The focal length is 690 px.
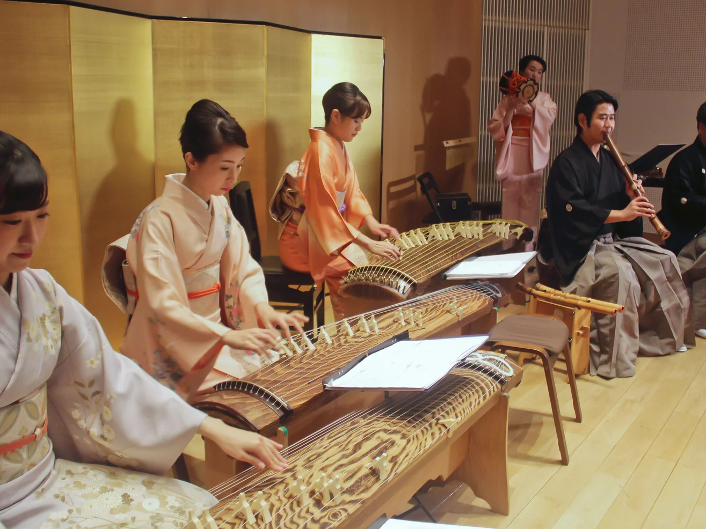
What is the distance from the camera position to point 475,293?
9.86ft

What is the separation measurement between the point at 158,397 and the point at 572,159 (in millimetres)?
3324

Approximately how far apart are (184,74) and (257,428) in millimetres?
2784

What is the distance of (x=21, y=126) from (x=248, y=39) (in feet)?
4.69

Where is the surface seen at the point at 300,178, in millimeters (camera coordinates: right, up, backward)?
(-285, 472, -3773)

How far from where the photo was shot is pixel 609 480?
114 inches

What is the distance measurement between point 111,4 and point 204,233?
1.89 m

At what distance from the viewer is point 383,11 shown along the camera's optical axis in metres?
5.40

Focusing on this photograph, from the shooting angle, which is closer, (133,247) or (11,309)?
(11,309)

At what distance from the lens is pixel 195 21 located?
3863mm

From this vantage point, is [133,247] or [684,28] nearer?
[133,247]

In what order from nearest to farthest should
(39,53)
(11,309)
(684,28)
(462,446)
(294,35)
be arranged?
1. (11,309)
2. (462,446)
3. (39,53)
4. (294,35)
5. (684,28)

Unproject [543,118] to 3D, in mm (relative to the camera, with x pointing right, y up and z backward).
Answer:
(1597, 1222, -5780)

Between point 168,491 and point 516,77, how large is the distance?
16.3ft

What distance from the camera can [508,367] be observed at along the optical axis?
228 cm

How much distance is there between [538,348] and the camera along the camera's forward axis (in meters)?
2.94

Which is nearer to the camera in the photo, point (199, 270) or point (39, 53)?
point (199, 270)

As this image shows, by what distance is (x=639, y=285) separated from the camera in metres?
4.20

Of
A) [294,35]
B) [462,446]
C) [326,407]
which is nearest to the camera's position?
[326,407]

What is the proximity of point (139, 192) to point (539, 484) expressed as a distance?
257cm

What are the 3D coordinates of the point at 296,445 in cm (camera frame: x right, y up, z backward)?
(-14, -45, -169)

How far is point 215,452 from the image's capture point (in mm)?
1783

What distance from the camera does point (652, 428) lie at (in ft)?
11.1
